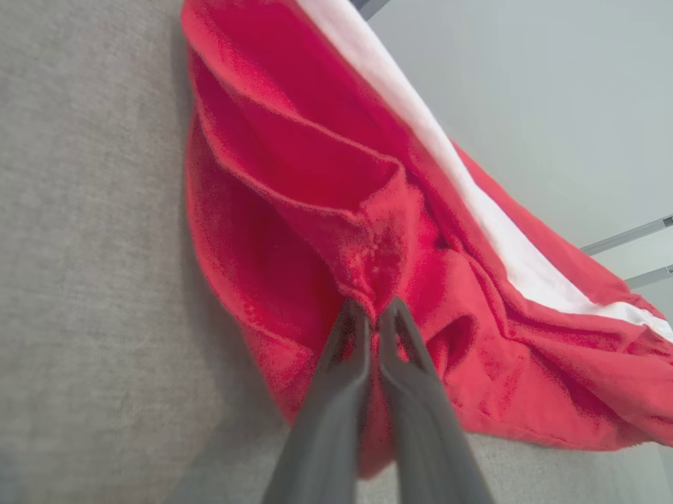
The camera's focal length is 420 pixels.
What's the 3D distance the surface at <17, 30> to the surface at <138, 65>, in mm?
Around 26 millimetres, point to point.
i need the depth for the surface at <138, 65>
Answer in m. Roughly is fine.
It's 0.12 metres away.
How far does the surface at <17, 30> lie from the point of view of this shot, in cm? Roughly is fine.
I'd estimate 10 centimetres.
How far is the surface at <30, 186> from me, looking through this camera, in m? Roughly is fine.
I'd say 0.09 metres.
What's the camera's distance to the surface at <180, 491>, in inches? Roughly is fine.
About 3 inches from the camera.
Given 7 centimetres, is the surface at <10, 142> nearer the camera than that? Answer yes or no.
No.
